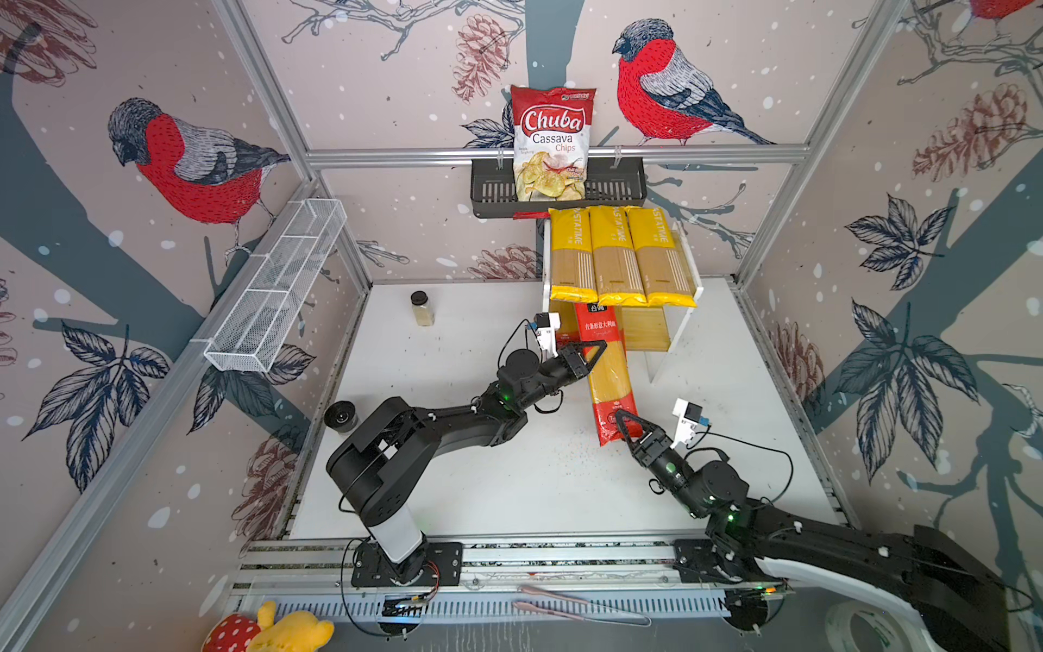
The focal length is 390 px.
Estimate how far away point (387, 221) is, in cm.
111.8
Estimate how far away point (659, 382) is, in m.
0.992
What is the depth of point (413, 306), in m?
1.070
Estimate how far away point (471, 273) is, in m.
1.265
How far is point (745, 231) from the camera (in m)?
1.148
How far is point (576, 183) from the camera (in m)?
0.906
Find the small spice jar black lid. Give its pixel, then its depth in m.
(424, 314), 1.089 m
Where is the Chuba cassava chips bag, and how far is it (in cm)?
(545, 172), 89.1 cm
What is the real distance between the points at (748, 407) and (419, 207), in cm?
99.4
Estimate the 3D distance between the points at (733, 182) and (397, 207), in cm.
90.2
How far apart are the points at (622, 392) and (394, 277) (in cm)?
85.0
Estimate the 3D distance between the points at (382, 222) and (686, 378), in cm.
93.3
